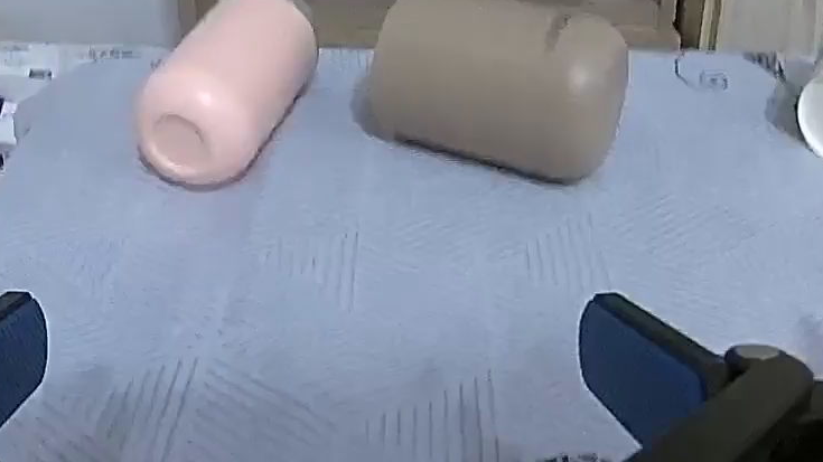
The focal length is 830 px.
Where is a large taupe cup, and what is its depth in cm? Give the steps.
Pixel: (514, 84)
Edges: (376, 48), (621, 109)
Apparent size = √((621 - 376)² + (109 - 48)²) = 252 px
True size ≈ 11.3 cm
Distance from the camera = focal length · true size / apparent size = 830 · 11.3 / 252 = 37.2 cm
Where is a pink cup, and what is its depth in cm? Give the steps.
Pixel: (209, 109)
Edges: (173, 50), (278, 124)
Apparent size = √((278 - 173)² + (124 - 50)²) = 128 px
True size ≈ 5.9 cm
Distance from the camera = focal length · true size / apparent size = 830 · 5.9 / 128 = 38.3 cm
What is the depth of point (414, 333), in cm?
28.3
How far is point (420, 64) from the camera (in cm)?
36.6
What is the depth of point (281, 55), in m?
0.398
